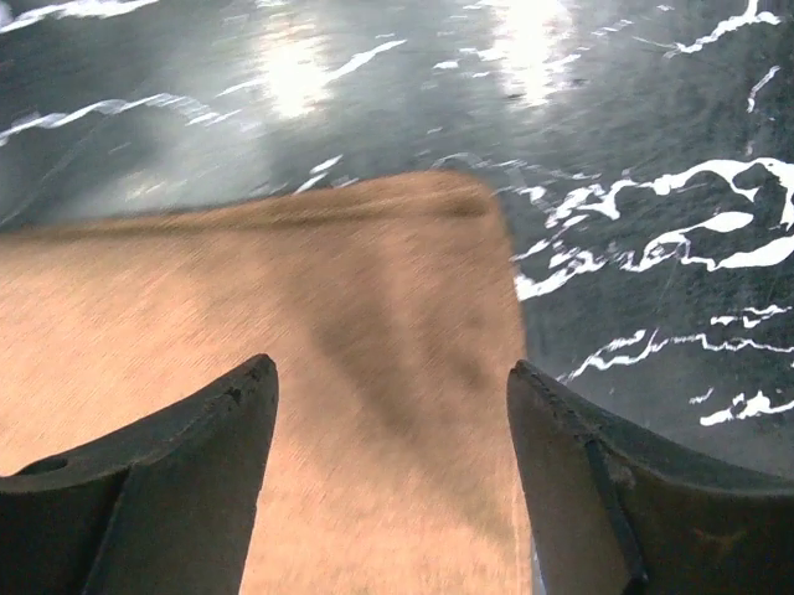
Input: How far apart are the fingertips and the brown napkin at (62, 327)?
Output: About 10.8 cm
